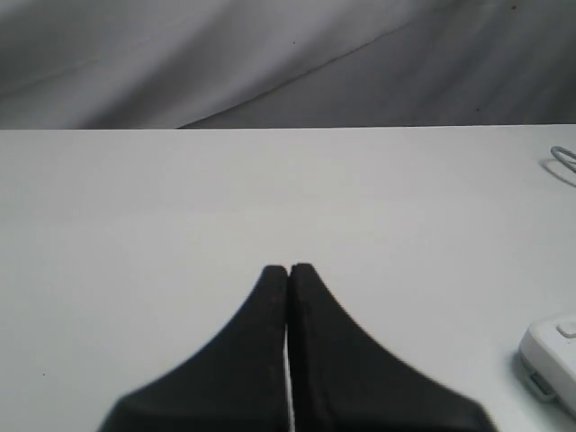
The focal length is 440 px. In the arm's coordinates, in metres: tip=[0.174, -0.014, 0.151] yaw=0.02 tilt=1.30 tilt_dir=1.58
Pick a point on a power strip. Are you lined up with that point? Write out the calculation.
Power strip: at (551, 353)
Where the gripper would land if lowered vertically: below the picture
Error right in the picture ≈ 0.184 m
Error up in the picture ≈ 0.102 m
Picture right, in the arm's axes = (cos(yaw), sin(yaw)) = (cos(0.02), sin(0.02)) = (1.000, 0.020)
Picture up, in the arm's axes = (-sin(yaw), cos(yaw)) = (-0.020, 1.000)
Move = error right × picture right + error up × picture up = 0.184 × (1.000, 0.020) + 0.102 × (-0.020, 1.000) = (0.182, 0.106) m
Target = tip + move = (0.174, -0.014) + (0.182, 0.106) = (0.356, 0.092) m
Distance to move = √(0.182² + 0.106²) = 0.211 m
Lined up (within 0.02 m)? 0.211 ≥ 0.02, so no
